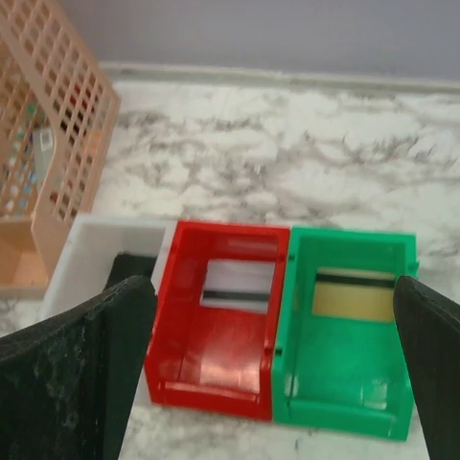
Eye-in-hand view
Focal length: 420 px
Question: Starting your eye at the yellowish card at (355, 296) in the image and moving it to the silvery card at (238, 286), does your gaze move right or left?
Answer: Left.

Question: If the yellowish card at (355, 296) is handed over to where the silvery card at (238, 286) sits, which way does it travel in the image, right or left?
Answer: Left.

